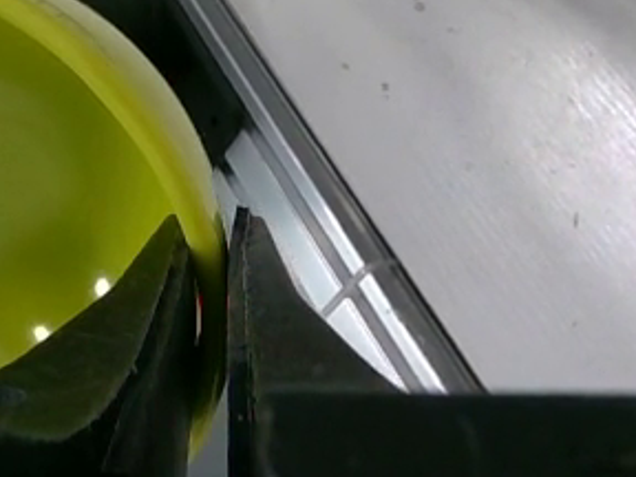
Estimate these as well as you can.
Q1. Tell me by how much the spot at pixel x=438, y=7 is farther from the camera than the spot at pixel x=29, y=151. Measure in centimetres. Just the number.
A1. 19.7

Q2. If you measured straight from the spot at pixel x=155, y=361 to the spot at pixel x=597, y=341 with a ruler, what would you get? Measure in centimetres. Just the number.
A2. 27.8

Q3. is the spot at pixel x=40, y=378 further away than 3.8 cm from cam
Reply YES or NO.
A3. YES

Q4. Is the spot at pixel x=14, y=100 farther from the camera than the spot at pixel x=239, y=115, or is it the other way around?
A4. spot at pixel x=239, y=115

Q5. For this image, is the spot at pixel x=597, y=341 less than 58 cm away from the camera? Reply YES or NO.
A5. YES

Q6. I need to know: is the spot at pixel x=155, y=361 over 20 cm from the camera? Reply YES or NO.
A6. NO

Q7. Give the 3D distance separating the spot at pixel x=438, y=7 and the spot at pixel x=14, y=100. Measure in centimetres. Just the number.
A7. 24.2

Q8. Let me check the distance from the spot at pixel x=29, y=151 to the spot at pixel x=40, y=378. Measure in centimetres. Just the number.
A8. 10.1

